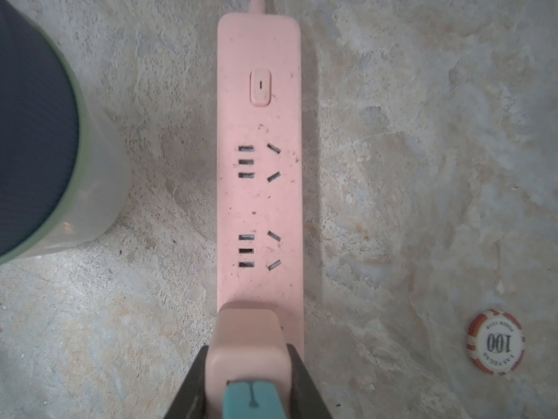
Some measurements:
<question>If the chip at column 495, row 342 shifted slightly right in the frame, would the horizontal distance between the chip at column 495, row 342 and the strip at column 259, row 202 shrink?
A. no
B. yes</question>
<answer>A. no</answer>
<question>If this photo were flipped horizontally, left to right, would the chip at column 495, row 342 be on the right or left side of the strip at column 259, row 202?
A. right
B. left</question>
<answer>B. left</answer>
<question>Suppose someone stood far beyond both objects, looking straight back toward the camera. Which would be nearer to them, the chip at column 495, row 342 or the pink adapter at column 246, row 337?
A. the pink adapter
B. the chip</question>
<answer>B. the chip</answer>
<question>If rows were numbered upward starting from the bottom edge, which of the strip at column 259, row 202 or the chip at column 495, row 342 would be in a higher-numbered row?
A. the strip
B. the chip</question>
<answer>A. the strip</answer>
